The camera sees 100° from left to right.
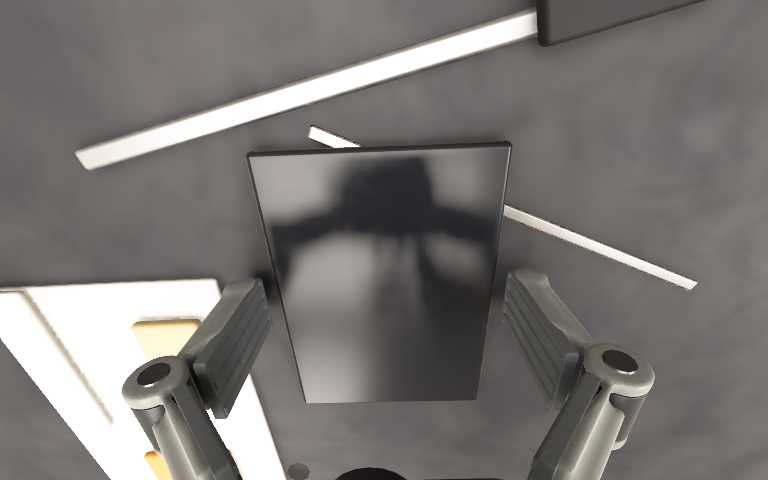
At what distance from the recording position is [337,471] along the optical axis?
0.206 m

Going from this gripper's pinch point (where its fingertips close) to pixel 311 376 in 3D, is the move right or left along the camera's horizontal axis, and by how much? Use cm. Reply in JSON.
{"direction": "left", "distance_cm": 3.6}

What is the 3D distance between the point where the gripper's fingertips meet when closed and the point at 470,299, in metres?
0.036

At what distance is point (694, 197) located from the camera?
122 mm

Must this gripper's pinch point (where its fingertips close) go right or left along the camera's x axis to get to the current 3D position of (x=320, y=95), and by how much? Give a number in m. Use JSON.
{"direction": "left", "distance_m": 0.021}

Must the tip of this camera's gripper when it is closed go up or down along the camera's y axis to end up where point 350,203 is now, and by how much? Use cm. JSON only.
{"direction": "up", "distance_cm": 3.7}

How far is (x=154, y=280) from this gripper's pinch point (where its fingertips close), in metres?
0.098

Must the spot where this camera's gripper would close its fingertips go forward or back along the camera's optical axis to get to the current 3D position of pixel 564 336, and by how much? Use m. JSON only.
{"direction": "back", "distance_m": 0.040}

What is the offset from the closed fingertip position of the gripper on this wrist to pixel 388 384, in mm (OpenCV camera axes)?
(2, 48, 27)

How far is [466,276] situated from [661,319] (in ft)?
0.321

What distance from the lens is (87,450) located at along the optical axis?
0.196 metres

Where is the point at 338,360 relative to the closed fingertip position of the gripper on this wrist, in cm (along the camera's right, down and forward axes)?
(-2.2, 3.3, 1.9)

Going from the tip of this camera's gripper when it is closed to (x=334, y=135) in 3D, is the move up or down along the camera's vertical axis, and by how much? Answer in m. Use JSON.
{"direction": "up", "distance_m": 0.059}

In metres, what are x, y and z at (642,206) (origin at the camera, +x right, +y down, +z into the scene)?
(0.098, -0.013, 0.124)

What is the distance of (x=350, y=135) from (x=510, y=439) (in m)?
0.191

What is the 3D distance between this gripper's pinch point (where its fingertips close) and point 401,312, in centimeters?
1.2

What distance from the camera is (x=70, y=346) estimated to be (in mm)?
154

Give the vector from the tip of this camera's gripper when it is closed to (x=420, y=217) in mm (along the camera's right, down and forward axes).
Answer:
(13, -32, -15)

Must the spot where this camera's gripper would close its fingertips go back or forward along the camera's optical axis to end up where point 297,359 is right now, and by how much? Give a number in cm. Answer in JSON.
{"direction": "forward", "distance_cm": 1.9}

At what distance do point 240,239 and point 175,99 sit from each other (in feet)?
0.173
